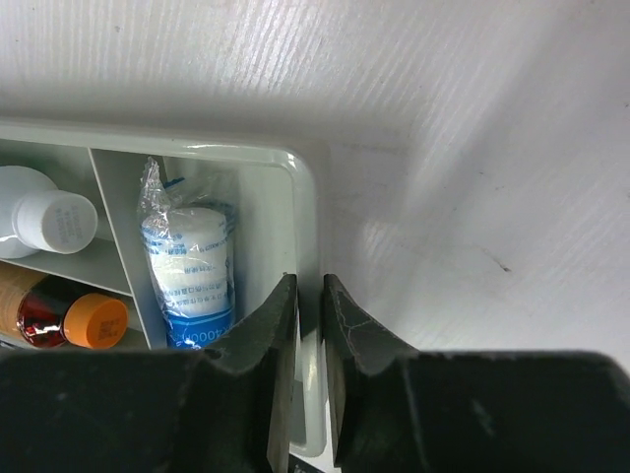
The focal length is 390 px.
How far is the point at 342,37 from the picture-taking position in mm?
138

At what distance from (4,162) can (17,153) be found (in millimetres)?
13

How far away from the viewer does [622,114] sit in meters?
0.125

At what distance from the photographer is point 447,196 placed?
155 mm

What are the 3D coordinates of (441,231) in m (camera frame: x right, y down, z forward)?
(0.054, -0.003, 0.163)

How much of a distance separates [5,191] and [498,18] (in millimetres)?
217

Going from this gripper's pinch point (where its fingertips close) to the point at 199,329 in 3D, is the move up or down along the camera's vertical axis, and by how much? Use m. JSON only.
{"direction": "down", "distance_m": 0.024}

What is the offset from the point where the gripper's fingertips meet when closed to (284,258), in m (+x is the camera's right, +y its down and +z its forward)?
(-0.012, -0.007, 0.028)

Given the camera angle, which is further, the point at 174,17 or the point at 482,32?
the point at 174,17

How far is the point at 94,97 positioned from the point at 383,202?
0.144 meters

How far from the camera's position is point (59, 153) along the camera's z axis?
0.200m

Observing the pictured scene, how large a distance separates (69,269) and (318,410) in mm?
144

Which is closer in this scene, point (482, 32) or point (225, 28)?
point (482, 32)

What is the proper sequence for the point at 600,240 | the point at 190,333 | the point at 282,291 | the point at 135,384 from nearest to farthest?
the point at 135,384
the point at 282,291
the point at 600,240
the point at 190,333

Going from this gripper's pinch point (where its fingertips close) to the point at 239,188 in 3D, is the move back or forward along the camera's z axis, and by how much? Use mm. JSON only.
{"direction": "forward", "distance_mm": 19}

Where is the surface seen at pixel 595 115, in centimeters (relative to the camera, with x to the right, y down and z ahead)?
(9.4, -4.1, 12.8)

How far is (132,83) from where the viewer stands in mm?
171

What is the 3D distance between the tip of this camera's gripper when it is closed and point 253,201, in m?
0.046

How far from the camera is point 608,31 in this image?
116 millimetres

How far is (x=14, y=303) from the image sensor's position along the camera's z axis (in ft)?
0.644

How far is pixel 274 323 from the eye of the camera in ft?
0.308

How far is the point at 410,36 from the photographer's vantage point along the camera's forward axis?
0.132 meters

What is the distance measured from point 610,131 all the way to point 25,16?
0.792ft

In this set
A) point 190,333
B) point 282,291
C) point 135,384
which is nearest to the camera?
point 135,384

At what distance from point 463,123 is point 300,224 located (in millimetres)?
73

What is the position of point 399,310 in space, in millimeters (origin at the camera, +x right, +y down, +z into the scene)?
(41, 36, 189)

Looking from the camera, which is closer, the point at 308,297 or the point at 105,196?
the point at 308,297
